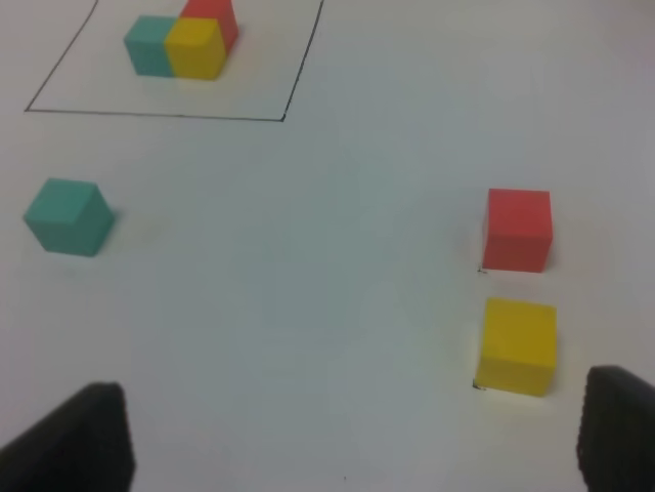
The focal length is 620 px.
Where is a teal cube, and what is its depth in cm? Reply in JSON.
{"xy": [68, 216], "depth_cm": 44.5}
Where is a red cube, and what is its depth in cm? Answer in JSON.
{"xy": [519, 230], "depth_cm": 40.5}
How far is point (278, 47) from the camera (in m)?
0.627
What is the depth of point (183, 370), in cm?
40.6
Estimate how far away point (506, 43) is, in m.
0.600
